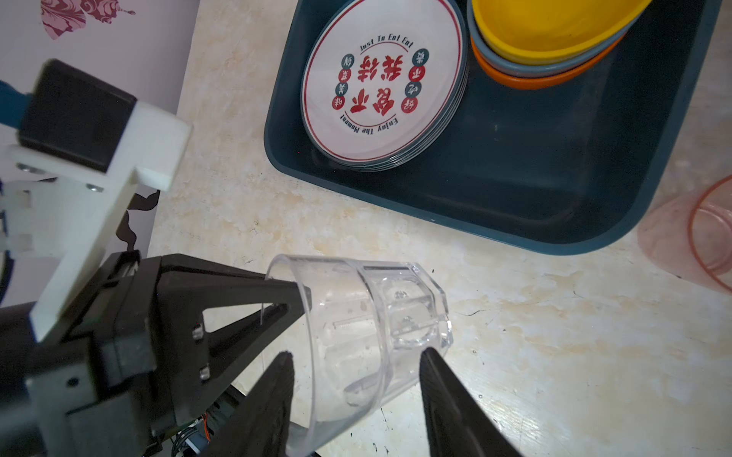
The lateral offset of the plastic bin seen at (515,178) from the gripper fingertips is 16.2 cm right.
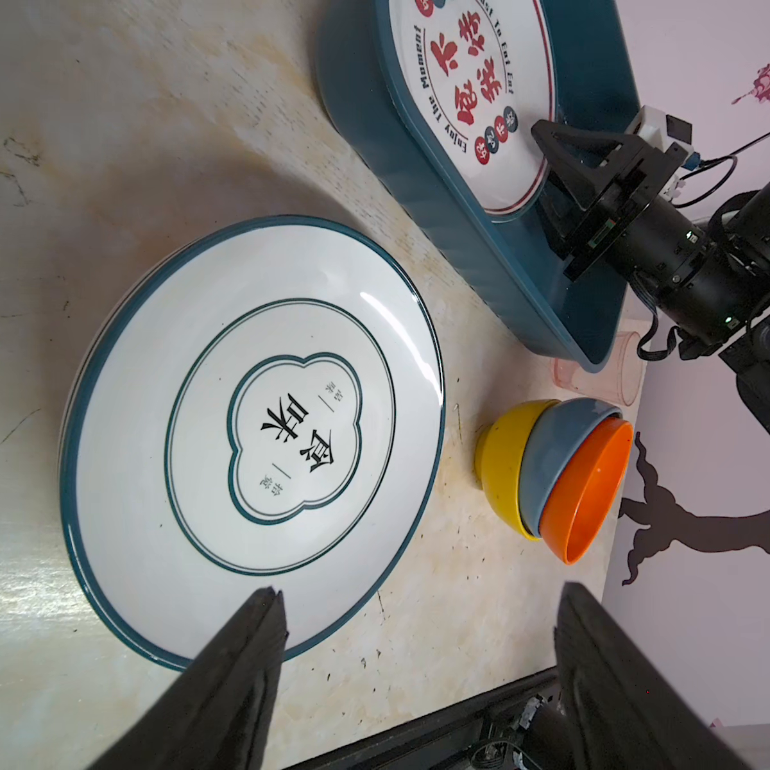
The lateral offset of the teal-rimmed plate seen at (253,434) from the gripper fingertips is 7.7 cm left.
